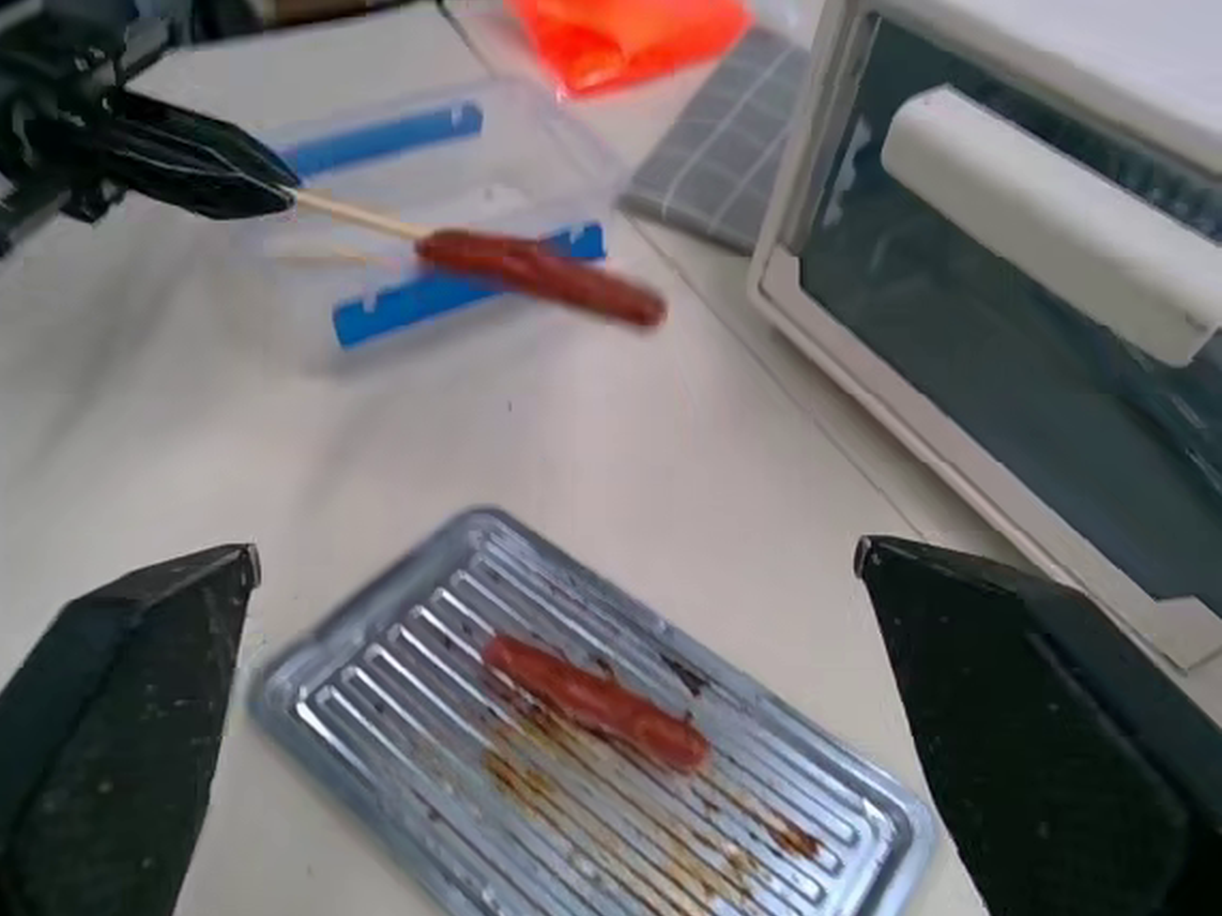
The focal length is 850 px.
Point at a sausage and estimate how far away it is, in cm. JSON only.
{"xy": [606, 709], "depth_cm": 31.2}
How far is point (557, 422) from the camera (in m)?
0.435
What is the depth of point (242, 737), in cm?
31.3
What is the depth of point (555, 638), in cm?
34.3
